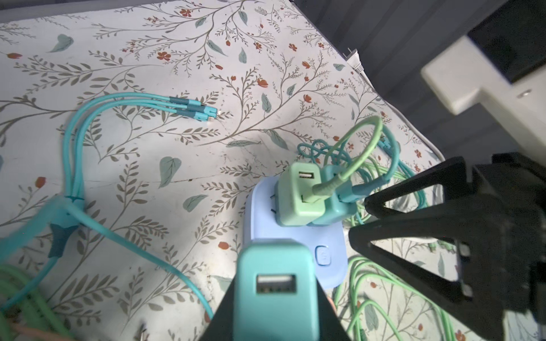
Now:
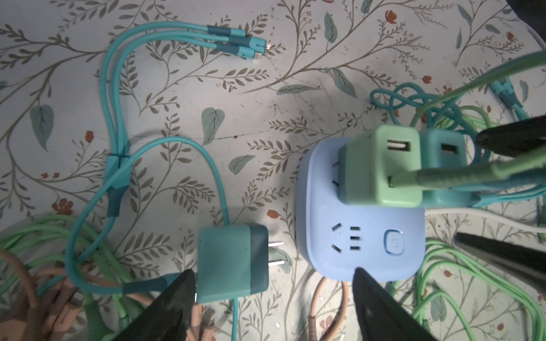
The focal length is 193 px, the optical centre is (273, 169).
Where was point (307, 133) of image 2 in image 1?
[252, 176]
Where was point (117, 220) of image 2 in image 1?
[59, 261]
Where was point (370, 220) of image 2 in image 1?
[302, 238]
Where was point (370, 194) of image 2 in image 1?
[291, 209]
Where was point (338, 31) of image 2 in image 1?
[272, 105]
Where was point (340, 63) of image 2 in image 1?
[275, 126]
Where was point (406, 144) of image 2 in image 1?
[312, 174]
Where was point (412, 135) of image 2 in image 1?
[314, 168]
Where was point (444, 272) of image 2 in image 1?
[371, 284]
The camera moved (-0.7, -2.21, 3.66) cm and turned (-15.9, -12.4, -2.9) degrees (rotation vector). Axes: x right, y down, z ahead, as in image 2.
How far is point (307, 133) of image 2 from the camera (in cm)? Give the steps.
Match in image 1: (252, 176)
Lens distortion: small
Corrected for the turn = (252, 176) rotated by (15.9, 12.4, 2.9) degrees = (295, 121)
Parallax in x = 295 - 307 = -12 px
Pixels from centre = 295 - 273 = 22 px
Depth = (focal length × move right - pixels from centre × move ahead) / parallax = (193 × (-0.7) - 22 × 3.66) / (-12) = (-135.1 - 80.52) / (-12) = -215.62 / (-12) = 18.0 cm
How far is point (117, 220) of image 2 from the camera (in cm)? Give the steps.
Match in image 1: (59, 261)
Lens distortion: small, but non-square pixels can throw off triangulation
Estimated depth ≈ 14.0 cm
